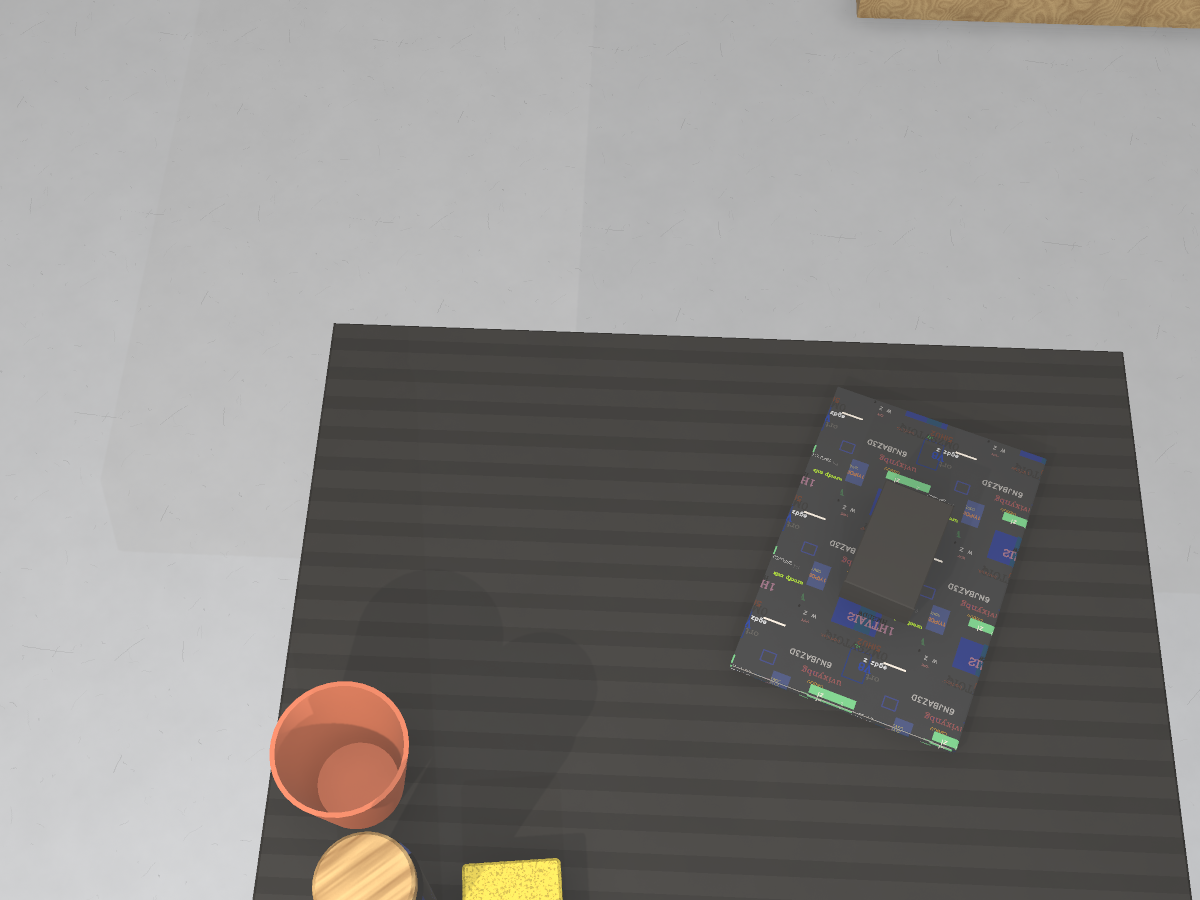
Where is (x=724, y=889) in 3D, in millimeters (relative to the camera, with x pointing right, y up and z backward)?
(79, -278, -971)

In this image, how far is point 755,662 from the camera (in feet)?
3.375

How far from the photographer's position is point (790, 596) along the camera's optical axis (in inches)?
41.33

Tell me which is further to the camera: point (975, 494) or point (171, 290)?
point (171, 290)

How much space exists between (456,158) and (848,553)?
1168 mm

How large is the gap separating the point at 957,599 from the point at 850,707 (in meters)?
0.109

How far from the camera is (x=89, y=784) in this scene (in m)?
1.691

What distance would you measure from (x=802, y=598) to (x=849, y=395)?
0.164 m

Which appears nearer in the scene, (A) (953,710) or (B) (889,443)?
(A) (953,710)

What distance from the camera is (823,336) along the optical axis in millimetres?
1946

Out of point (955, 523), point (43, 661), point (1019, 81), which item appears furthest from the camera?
point (1019, 81)

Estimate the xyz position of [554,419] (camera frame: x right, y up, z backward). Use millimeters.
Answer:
(-33, 22, -1122)

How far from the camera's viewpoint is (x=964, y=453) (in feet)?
3.604

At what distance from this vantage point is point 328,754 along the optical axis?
100.3cm

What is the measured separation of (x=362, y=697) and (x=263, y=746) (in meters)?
0.809

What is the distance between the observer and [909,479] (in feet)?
3.574

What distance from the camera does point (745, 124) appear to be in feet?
6.879
